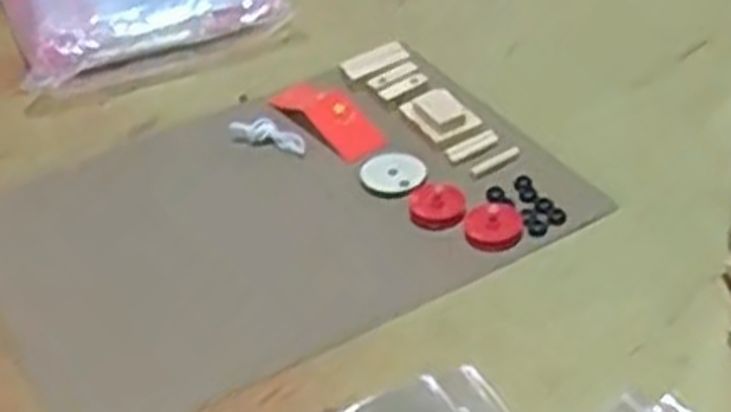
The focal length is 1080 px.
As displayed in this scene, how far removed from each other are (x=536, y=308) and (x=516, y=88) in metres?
0.195

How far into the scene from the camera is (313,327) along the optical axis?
50.2cm

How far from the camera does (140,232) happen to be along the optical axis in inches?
22.18

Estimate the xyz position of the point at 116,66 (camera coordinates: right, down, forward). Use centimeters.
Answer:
(-15.8, -8.8, 70.1)

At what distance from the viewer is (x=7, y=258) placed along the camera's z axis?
567 millimetres

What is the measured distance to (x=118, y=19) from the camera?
2.356ft

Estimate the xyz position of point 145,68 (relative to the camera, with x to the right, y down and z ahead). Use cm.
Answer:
(-14.0, -8.8, 70.4)

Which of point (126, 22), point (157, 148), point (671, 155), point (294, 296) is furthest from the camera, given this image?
point (126, 22)

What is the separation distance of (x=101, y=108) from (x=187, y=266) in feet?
0.616

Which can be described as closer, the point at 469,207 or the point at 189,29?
the point at 469,207

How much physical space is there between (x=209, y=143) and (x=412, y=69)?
0.131 meters

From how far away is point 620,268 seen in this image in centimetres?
51.7

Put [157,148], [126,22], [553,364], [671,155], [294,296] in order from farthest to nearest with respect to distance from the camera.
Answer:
[126,22]
[157,148]
[671,155]
[294,296]
[553,364]

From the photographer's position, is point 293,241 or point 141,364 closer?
point 141,364

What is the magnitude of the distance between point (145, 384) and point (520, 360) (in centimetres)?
16.8

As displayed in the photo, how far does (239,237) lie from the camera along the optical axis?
552 mm

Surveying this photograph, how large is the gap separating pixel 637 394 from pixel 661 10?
1.089 ft

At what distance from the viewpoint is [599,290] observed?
50.7 centimetres

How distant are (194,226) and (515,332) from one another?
6.93 inches

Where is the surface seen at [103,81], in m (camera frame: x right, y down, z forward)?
(-0.165, -0.078, 0.696)

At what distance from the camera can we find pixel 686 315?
48.7 cm

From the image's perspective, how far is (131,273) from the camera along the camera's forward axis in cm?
53.7

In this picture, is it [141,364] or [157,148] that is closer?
[141,364]
